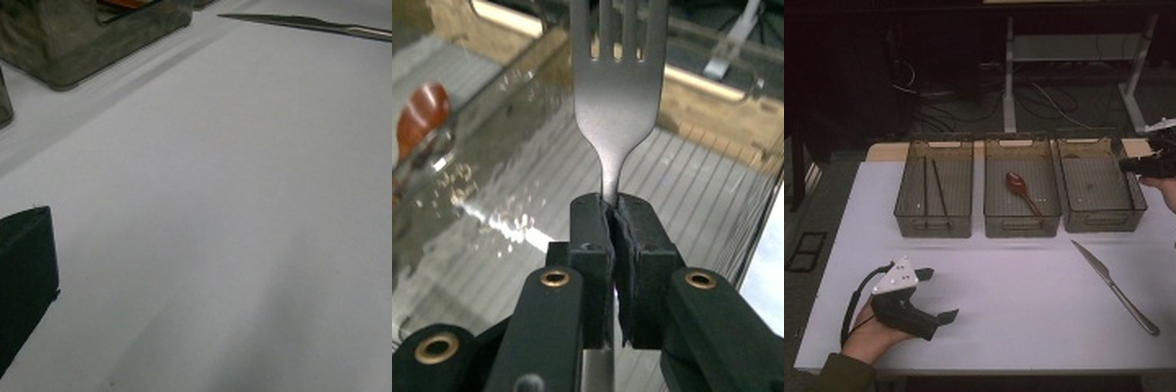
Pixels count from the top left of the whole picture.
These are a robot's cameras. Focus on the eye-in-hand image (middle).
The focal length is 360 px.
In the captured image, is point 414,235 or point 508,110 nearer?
point 414,235

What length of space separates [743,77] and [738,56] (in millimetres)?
16

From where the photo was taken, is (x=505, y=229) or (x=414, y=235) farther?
(x=505, y=229)

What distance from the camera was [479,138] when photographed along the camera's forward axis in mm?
222

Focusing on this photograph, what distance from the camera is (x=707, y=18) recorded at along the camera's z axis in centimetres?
143.5

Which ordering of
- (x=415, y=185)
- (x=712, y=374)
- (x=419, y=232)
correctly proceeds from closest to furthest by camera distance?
(x=712, y=374)
(x=415, y=185)
(x=419, y=232)

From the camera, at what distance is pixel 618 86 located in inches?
3.59

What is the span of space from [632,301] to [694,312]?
18 millimetres

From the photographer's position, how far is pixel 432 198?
21.0 centimetres

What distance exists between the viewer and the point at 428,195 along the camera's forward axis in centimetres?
20.7

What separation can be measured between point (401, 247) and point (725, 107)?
0.799 ft

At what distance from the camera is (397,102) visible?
31.1 centimetres

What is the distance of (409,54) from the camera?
12.82 inches

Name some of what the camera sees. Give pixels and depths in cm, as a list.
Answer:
- fork [618, 89]: 9.1 cm

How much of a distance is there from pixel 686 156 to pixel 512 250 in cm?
14.9

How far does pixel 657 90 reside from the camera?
3.62 inches

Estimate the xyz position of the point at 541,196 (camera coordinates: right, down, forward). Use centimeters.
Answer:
(-3.4, 0.1, 25.6)

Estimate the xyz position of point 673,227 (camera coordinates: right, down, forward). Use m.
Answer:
(0.058, 0.022, 0.245)
